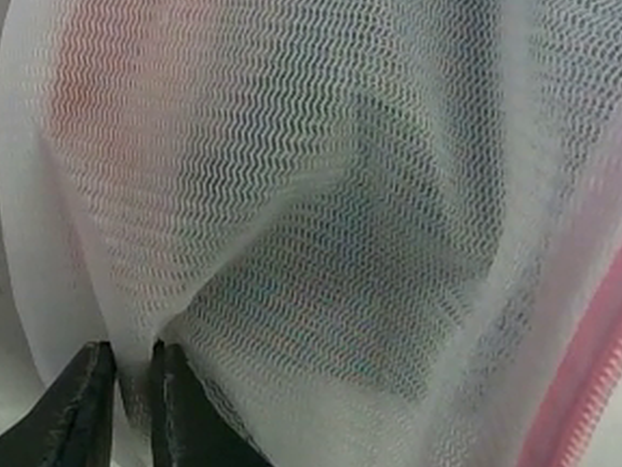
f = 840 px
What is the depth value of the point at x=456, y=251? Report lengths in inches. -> 5.3 in
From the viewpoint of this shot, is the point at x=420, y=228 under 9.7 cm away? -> No
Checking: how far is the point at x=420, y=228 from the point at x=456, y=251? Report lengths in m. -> 0.007 m
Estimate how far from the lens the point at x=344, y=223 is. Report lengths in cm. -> 14.3 cm
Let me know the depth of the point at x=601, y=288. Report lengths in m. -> 0.113 m
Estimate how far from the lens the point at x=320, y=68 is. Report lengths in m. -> 0.141 m
